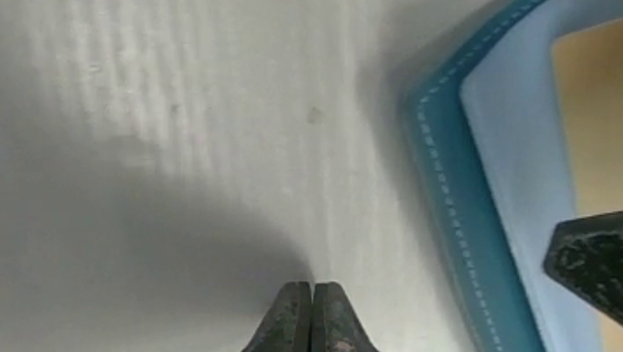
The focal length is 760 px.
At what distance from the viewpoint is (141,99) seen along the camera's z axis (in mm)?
125

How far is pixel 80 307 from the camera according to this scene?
12.9 centimetres

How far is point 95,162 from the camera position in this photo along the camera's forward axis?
4.89 inches

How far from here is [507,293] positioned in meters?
0.174

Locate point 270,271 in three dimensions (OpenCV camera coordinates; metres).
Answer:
(-0.008, 0.019, 0.146)

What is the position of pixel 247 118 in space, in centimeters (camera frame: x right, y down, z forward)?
(-1.1, -1.0, 13.5)

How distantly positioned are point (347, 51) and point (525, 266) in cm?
6.7

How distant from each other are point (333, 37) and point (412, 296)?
6.1 cm

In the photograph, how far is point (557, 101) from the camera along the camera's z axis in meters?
0.165

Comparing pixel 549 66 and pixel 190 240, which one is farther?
pixel 549 66

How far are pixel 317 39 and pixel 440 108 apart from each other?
3.1cm

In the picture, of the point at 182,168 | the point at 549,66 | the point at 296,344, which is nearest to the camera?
the point at 296,344

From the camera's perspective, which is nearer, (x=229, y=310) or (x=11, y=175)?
(x=11, y=175)

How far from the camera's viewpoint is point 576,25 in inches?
6.35

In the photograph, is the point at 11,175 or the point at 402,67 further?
the point at 402,67

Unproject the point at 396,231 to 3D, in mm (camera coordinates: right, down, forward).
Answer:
(18, 12, 158)

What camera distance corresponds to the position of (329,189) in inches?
5.79

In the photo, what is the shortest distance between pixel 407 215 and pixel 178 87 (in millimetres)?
57

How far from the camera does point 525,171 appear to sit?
167 mm

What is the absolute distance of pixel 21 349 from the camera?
126 millimetres

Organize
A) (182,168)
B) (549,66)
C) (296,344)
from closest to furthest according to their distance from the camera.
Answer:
(296,344)
(182,168)
(549,66)
